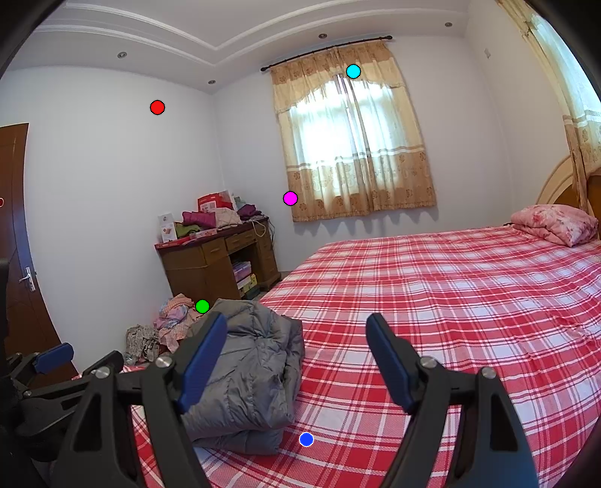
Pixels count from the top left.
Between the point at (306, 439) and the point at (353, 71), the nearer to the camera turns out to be the point at (306, 439).
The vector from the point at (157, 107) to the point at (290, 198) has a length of 1.8 meters.
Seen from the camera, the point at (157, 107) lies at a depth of 1.7 meters.
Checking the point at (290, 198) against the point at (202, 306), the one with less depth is the point at (202, 306).
